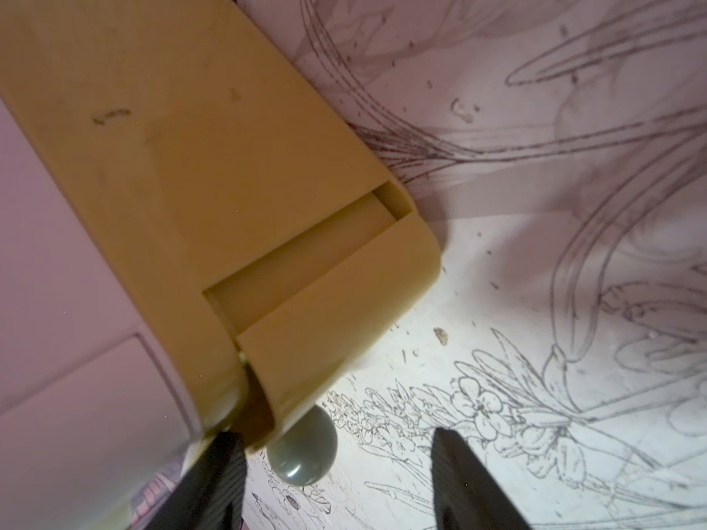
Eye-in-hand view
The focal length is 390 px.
Query: Is the grey-green knob at (x=302, y=471) on the gripper's line, within 0.02 meters?
Result: No.
Query: What forward distance along the approach axis separates the fingertips from the grey-green knob at (x=302, y=471)? Use a full sentence.
Result: Projected onto the approach axis, the distance from the fingertips to the grey-green knob at (x=302, y=471) comes to 0.033 meters.
